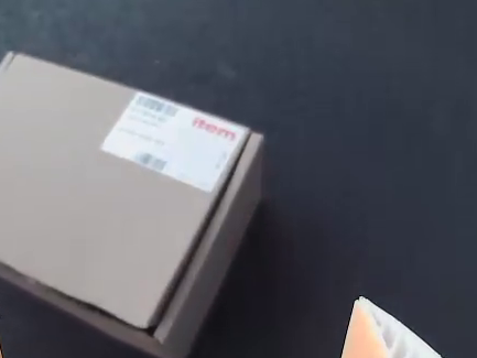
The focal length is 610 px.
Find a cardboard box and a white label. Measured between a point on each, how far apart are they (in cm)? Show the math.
Cardboard box: pixel (104, 195), depth ≈ 32.0 cm
White label: pixel (174, 140), depth ≈ 33.2 cm
Offset in the image plane ≈ 4.8 cm
Depth offset = 33.2 - 32.0 = 1.2 cm
Straight-line distance = √(offset in the image plane² + depth offset²) = √(4.8² + 1.2²) = 4.9 cm
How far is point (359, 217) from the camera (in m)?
0.401
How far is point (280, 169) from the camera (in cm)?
42.2
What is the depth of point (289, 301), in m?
0.386
